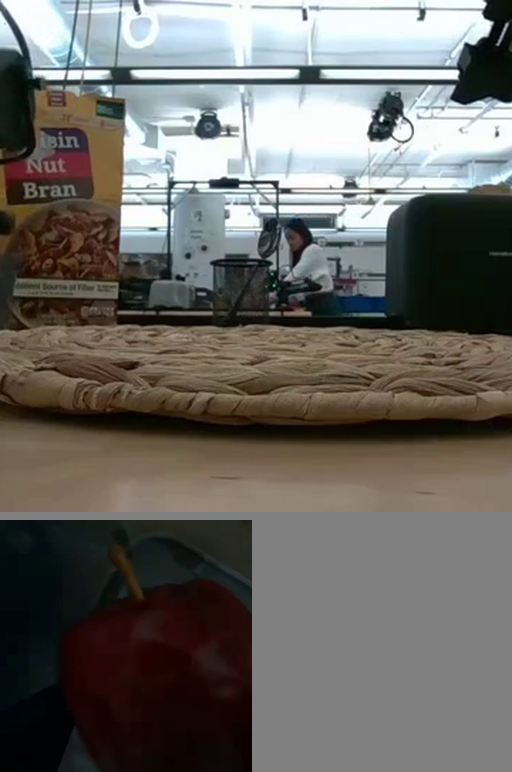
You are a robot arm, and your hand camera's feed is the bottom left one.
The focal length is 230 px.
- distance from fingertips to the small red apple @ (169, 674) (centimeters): 4.0
